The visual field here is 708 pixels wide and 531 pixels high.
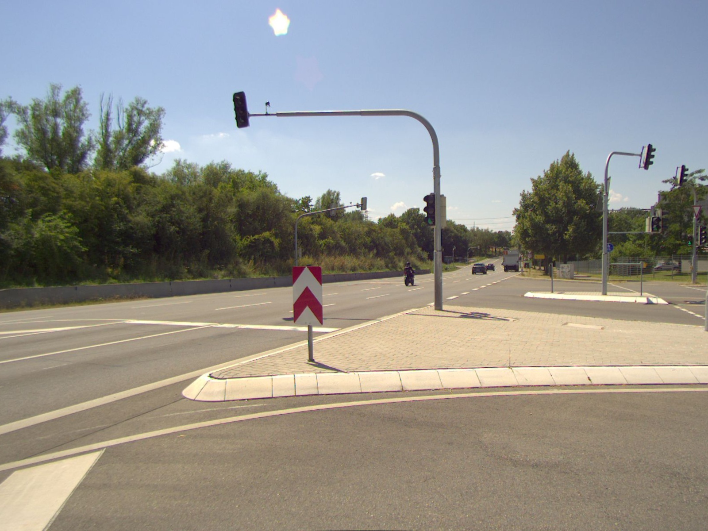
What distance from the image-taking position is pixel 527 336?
7731 millimetres

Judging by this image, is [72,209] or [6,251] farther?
[72,209]

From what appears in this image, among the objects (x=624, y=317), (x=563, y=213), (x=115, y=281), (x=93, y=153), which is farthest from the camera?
(x=563, y=213)

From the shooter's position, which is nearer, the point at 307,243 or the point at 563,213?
the point at 563,213

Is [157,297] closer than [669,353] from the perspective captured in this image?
No

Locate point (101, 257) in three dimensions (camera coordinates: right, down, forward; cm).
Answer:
(-1409, -42, 2493)

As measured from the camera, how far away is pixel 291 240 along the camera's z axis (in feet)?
146

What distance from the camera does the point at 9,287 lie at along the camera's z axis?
19112mm

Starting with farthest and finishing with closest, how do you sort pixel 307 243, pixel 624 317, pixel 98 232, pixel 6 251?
pixel 307 243
pixel 98 232
pixel 6 251
pixel 624 317

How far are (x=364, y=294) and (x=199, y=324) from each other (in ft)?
33.3

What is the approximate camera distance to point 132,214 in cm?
2605

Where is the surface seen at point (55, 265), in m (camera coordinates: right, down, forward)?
(-14.70, 0.02, 21.99)

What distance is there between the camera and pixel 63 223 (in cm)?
2362

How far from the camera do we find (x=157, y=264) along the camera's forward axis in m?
27.8

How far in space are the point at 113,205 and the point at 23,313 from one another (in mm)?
12146

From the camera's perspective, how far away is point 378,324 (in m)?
8.87

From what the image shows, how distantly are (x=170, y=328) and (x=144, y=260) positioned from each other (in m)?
19.4

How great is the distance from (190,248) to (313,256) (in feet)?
53.0

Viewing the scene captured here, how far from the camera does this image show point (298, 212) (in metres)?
45.9

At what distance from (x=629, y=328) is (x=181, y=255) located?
27795 millimetres

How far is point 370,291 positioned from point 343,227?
34.8 m

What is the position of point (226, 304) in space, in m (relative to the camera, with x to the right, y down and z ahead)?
(-4.68, 1.39, 16.25)

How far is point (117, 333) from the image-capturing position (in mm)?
9756
